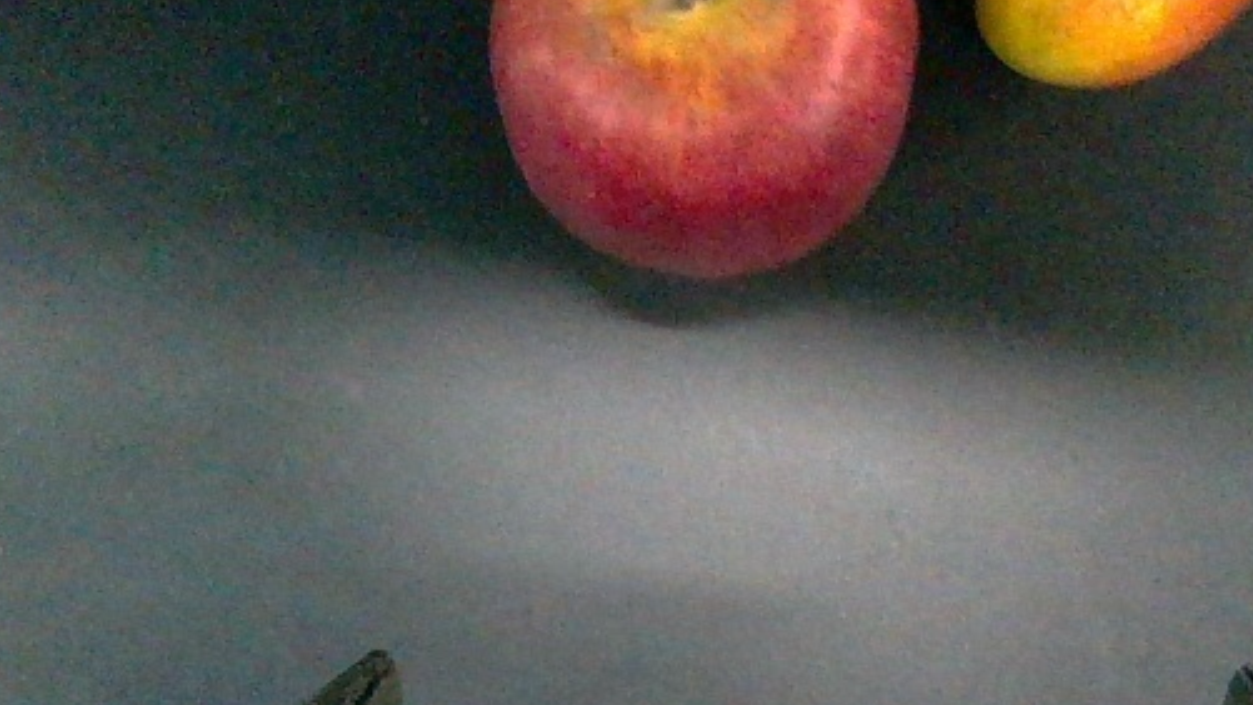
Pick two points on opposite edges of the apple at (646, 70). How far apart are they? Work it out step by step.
Real size ≈ 7.4 cm
Opposite edges: (491, 70), (914, 70)
Apparent size = 914 − 491 = 423 px
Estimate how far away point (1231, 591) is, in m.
0.226
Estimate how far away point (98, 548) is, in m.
0.213
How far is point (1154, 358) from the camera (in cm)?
22.3
